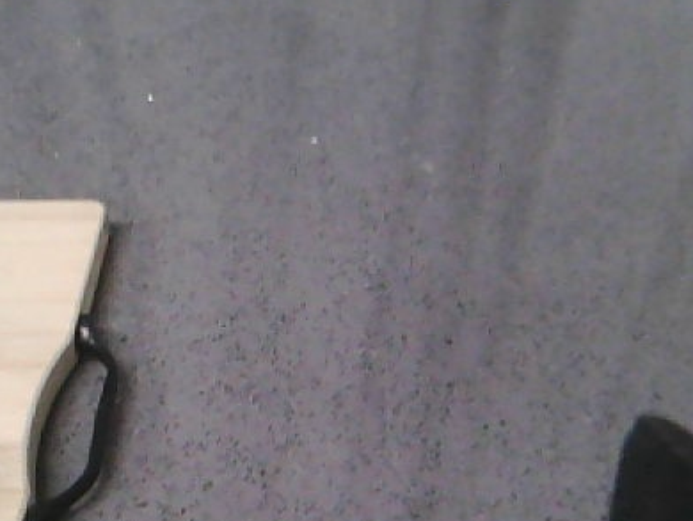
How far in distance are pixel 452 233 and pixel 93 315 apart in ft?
0.612

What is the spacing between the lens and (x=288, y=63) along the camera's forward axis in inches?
23.66

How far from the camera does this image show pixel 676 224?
46.9 cm

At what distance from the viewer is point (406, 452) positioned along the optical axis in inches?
13.72

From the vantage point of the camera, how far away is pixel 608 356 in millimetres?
394

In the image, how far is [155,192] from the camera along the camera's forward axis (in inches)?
18.78

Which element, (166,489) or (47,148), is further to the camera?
(47,148)

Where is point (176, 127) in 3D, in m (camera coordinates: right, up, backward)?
(-0.105, 0.082, -0.531)

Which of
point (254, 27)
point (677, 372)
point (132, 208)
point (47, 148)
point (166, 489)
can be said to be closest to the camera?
point (166, 489)

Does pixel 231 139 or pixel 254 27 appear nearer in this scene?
pixel 231 139

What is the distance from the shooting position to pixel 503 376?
383 millimetres

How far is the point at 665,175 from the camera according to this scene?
504 millimetres

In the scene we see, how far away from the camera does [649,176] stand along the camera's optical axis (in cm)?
50.4

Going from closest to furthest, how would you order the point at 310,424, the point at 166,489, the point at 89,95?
1. the point at 166,489
2. the point at 310,424
3. the point at 89,95

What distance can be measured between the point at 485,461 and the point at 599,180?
21.5cm

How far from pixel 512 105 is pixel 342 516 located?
1.066 feet

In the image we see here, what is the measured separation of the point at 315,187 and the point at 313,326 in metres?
0.112

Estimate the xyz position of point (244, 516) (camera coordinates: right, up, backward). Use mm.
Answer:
(-38, -95, -323)

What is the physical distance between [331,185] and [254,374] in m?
0.146

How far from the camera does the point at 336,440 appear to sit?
0.352m

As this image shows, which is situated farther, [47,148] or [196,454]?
[47,148]

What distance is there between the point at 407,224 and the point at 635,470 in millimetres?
351

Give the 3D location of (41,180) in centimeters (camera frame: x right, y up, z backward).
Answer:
(-17.2, 4.5, -48.3)
